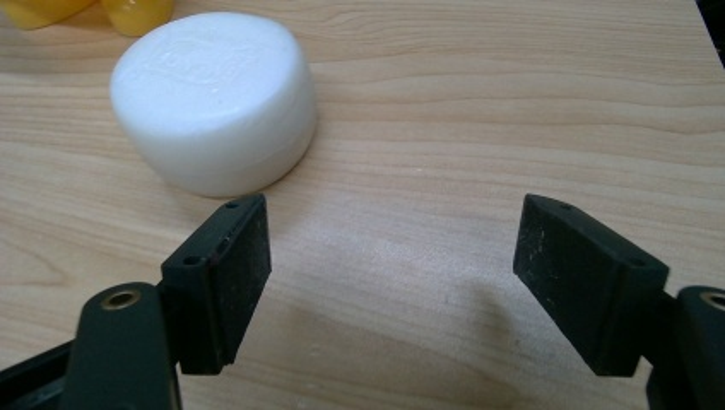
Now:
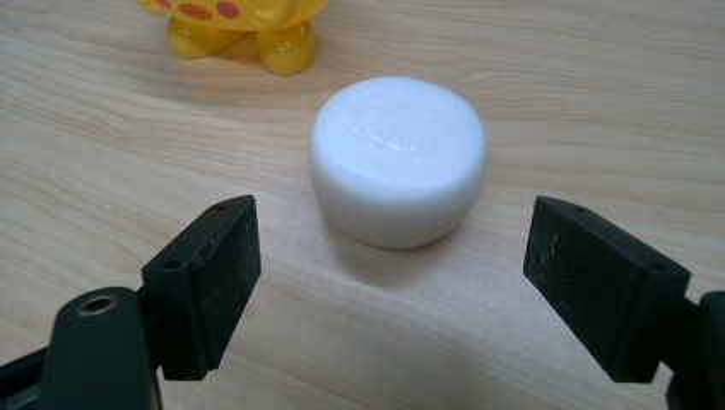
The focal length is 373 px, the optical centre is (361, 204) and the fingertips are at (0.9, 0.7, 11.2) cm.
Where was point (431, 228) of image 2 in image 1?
[247, 164]
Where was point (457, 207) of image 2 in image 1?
[269, 137]
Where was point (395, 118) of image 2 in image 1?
[202, 52]
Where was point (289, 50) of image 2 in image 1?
[136, 7]
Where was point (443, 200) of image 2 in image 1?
[244, 127]
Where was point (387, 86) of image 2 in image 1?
[201, 21]
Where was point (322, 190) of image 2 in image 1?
[131, 140]
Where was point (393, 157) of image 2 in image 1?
[192, 90]
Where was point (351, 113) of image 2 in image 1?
[154, 52]
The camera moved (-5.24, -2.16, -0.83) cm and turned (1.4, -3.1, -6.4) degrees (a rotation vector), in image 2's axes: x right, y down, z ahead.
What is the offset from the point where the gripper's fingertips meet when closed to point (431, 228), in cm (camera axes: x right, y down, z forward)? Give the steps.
In image 1: (247, 164)
Lens distortion: small
Corrected for the turn = (247, 164) rotated by (-1.4, 3.1, 6.4) degrees = (274, 163)
Disparity in x = 274 - 431 = -157 px
Pixels from centre = 274 - 361 = -87 px
Depth = (focal length * move right - pixels from centre * move ahead) / disparity = (373 * (-5.24) - (-87) * (-0.83)) / (-157) = (-1954.52 - 72.21) / (-157) = -2026.73 / (-157) = 12.9 cm
Right of the camera = (x - centre x) * depth / focal length = (431 - 361) * 12.9 / 373 = 2.4 cm
Down from the camera = (y - centre y) * depth / focal length = (228 - 204) * 12.9 / 373 = 0.8 cm
Offset = (right, down, depth) - fingertips = (2.4, 0.8, 12.9) - (0.9, 0.7, 11.2) = (1.5, 0.1, 1.7) cm
Is that point where the fingertips would close? no
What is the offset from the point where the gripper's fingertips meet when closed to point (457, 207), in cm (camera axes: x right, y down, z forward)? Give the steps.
In image 1: (269, 137)
Lens distortion: small
Corrected for the turn = (269, 137) rotated by (-1.4, 3.1, 6.4) degrees = (298, 138)
Disparity in x = 298 - 457 = -159 px
Pixels from centre = 298 - 361 = -63 px
Depth = (focal length * move right - pixels from centre * move ahead) / disparity = (373 * (-5.24) - (-63) * (-0.83)) / (-159) = (-1954.52 - 52.29) / (-159) = -2006.81 / (-159) = 12.6 cm
Right of the camera = (x - centre x) * depth / focal length = (457 - 361) * 12.6 / 373 = 3.2 cm
Down from the camera = (y - centre y) * depth / focal length = (207 - 204) * 12.6 / 373 = 0.1 cm
Offset = (right, down, depth) - fingertips = (3.2, 0.1, 12.6) - (0.9, 0.7, 11.2) = (2.3, -0.6, 1.4) cm
Is that point where the fingertips would close? maybe
